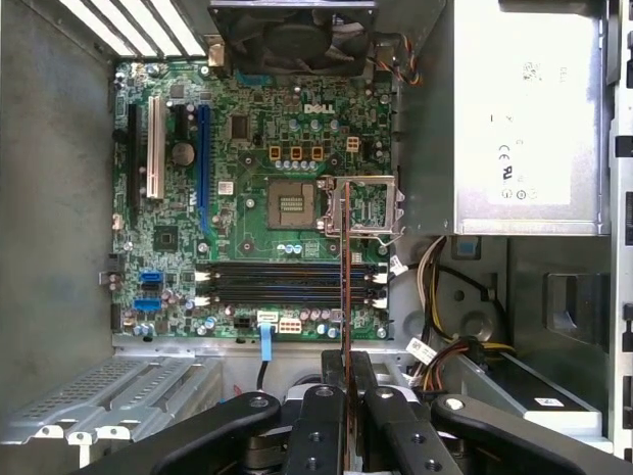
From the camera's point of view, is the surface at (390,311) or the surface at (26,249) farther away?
surface at (390,311)

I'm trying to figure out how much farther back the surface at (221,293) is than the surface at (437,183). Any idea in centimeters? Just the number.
10.8

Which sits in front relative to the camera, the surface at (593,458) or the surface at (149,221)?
surface at (593,458)

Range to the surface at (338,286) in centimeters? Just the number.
34.3

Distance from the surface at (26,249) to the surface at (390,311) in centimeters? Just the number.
28.0

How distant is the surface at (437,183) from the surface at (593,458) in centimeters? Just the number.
17.7

